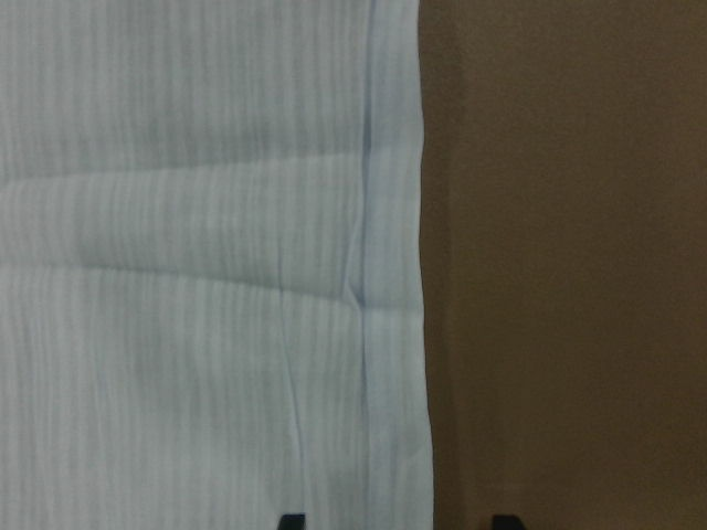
The range from the camera to the surface at x=423, y=207 is one hundred fifty millimetres.
The surface at x=432, y=235 lies at roughly one hundred fifty millimetres from the camera.
The distance between the lens and the surface at x=93, y=44 is one hundred fifty-four millimetres.
In camera coordinates, the surface at x=367, y=436 has a depth of one hundred fifty-five millimetres.
The depth of the surface at x=55, y=150 is one hundred fifty-seven millimetres.
